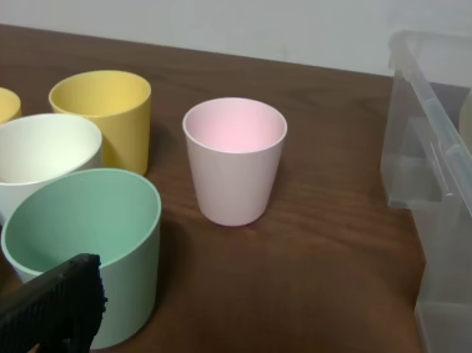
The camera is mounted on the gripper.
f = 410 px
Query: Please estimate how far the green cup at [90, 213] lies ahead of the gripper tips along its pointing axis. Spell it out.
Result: One hundred thirty-three millimetres.
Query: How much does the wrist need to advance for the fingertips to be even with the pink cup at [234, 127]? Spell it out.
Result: Two hundred thirty-seven millimetres.
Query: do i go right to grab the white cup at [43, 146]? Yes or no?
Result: No.
